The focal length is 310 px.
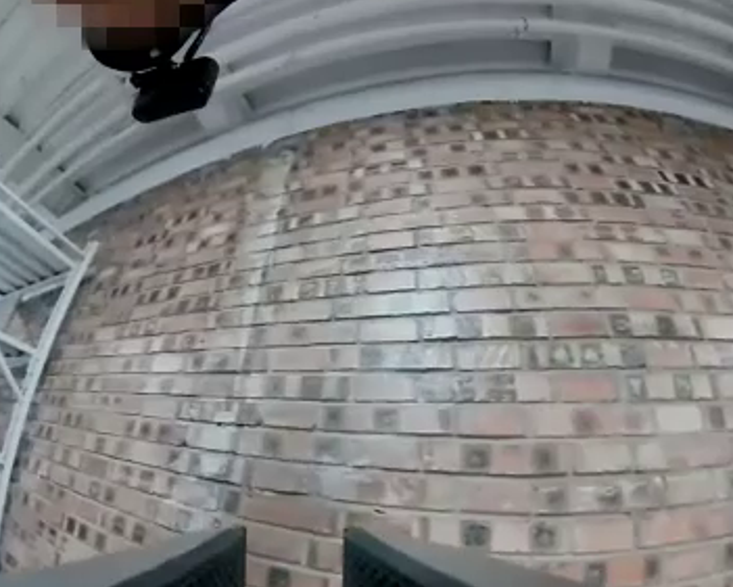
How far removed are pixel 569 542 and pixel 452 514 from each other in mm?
193

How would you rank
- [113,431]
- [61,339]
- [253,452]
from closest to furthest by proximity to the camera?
[253,452], [113,431], [61,339]

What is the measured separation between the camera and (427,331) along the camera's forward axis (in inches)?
24.40

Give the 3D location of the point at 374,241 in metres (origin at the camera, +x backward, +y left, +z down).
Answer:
(-0.784, -0.021, -0.125)

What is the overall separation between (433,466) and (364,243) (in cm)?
52.3

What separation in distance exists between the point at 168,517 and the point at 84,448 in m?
0.401

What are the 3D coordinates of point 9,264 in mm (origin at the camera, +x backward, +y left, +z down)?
(-916, 1590, -262)

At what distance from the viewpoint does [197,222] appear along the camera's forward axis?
3.336 ft

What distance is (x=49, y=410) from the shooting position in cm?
68.0

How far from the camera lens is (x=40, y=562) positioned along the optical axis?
0.367 meters

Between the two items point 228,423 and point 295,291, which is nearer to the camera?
point 228,423

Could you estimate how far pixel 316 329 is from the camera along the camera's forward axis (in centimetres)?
66.6

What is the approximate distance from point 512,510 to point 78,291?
1.616 metres

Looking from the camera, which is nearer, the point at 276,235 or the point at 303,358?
the point at 303,358

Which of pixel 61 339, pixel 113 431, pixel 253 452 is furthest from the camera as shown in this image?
pixel 61 339

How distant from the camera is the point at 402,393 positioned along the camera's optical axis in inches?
21.74

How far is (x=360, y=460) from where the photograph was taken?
1.607ft

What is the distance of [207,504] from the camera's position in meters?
0.465

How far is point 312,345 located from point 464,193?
54.7 cm

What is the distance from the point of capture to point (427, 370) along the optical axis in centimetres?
57.2

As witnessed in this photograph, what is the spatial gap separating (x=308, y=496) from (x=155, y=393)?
0.480 meters

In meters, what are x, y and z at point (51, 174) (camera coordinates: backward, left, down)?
(-1.422, 1.909, -0.919)

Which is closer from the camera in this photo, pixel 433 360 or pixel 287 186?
pixel 433 360
